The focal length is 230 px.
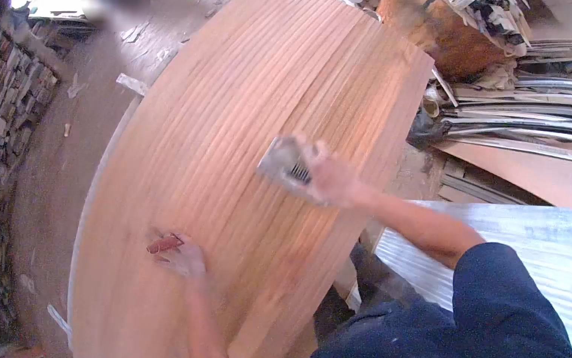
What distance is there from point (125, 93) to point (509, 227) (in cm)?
222.4

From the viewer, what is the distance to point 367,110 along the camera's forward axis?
600 millimetres

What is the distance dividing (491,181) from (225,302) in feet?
5.213

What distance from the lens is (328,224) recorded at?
0.554 meters

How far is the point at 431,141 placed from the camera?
1.272m

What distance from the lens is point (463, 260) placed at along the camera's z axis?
23.2 centimetres

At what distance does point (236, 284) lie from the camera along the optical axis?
1.733 feet

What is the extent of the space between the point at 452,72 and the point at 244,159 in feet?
4.853

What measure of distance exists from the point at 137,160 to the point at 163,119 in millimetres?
130

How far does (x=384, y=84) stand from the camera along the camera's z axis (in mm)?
617

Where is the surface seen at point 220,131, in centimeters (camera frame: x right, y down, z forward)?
(-16.9, -12.2, 56.9)

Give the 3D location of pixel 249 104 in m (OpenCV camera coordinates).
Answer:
(-0.097, -0.197, 0.582)

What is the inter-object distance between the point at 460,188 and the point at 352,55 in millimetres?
1197

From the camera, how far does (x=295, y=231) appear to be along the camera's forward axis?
1.806 feet

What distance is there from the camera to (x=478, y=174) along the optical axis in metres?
1.125

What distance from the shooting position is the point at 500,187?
3.211 ft

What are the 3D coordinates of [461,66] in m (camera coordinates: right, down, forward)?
(1.128, -0.779, 1.054)

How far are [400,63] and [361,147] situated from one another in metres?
0.365
